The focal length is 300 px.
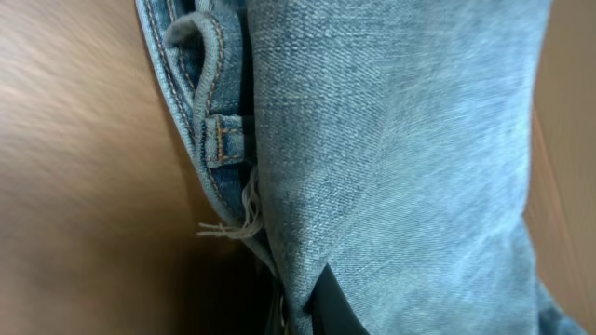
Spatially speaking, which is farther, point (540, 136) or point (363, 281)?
point (540, 136)

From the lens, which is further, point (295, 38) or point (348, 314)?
point (295, 38)

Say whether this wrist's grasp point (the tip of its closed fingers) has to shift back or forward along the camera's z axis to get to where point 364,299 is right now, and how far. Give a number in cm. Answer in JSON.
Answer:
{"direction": "forward", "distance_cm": 4.9}

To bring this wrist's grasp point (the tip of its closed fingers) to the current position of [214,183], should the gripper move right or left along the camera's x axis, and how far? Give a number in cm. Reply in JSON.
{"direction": "left", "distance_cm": 2.8}

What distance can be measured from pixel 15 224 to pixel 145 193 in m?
0.034

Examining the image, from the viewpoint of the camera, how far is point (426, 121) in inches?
6.07

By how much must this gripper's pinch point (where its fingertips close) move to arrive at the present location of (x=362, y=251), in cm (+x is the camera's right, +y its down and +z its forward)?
(3.0, 0.5, 4.4)

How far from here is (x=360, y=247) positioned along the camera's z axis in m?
0.139

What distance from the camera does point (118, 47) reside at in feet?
0.318

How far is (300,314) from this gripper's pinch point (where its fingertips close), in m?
0.018

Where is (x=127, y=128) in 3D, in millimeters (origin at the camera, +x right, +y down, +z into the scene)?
(-57, -13, 99)

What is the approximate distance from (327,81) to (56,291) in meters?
0.102

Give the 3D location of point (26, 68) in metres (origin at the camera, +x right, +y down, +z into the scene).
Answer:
(-0.076, -0.028, 0.084)

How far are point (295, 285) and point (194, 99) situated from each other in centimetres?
6.7

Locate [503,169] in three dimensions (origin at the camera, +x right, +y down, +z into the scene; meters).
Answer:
(0.135, 0.001, 0.198)

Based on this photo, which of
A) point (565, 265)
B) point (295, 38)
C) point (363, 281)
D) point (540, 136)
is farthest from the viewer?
point (565, 265)

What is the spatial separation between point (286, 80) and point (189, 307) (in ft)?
0.294

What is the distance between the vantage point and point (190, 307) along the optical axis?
113 millimetres

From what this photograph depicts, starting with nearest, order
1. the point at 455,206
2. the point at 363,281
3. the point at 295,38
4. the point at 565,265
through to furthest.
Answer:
the point at 295,38 → the point at 363,281 → the point at 455,206 → the point at 565,265

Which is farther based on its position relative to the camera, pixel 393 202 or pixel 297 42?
pixel 393 202

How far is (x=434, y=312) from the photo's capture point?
178 mm

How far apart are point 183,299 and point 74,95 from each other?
0.078m

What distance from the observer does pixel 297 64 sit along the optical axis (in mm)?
85

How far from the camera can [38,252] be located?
86mm

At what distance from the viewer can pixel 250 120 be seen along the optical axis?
103 millimetres

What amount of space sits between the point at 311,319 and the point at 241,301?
0.056 meters

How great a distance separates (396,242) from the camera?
15.1cm
